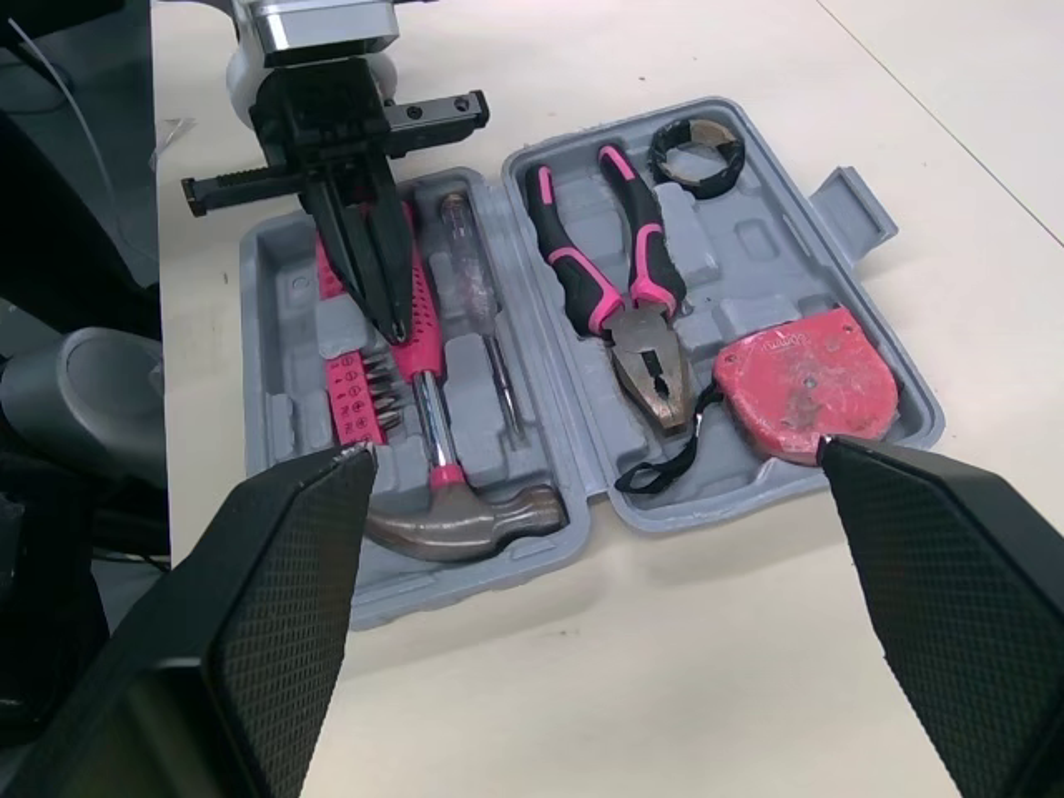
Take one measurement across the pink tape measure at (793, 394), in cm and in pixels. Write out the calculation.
Actual size ≈ 5.8 cm
Edges: (736, 418), (881, 358)
Apparent size = √((881 - 736)² + (418 - 358)²) = 157 px
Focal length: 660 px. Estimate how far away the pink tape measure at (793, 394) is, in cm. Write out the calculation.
Depth = focal length × actual size / apparent size = 660 × 5.8 / 157 = 24.4 cm
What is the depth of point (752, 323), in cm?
25.8
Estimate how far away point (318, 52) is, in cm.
20.1
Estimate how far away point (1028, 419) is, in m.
0.238
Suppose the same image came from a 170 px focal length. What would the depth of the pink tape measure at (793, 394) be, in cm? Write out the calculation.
Depth = focal length × actual size / apparent size = 170 × 5.8 / 157 = 6.3 cm
